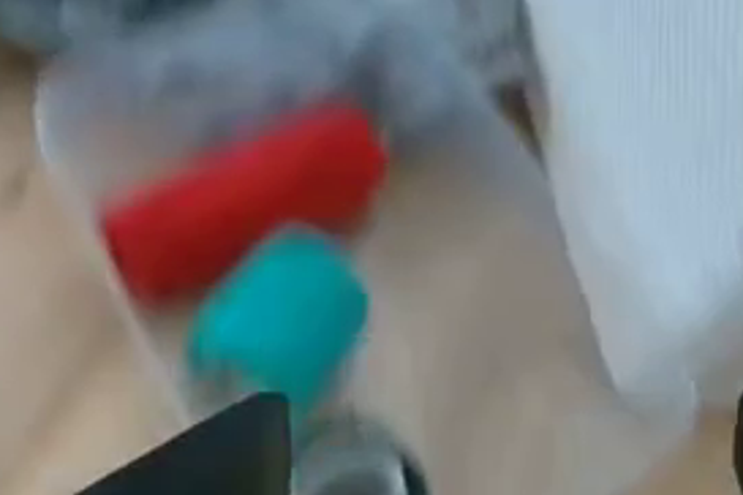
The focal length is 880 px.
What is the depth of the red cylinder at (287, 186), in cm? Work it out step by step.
Real size ≈ 11.1 cm
Edges: (115, 268), (381, 143)
Apparent size = √((381 - 115)² + (268 - 143)²) = 294 px
Depth = focal length × real size / apparent size = 880 × 11.1 / 294 = 33.2 cm
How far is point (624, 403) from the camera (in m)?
0.350
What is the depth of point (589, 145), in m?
0.351
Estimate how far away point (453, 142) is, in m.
0.386
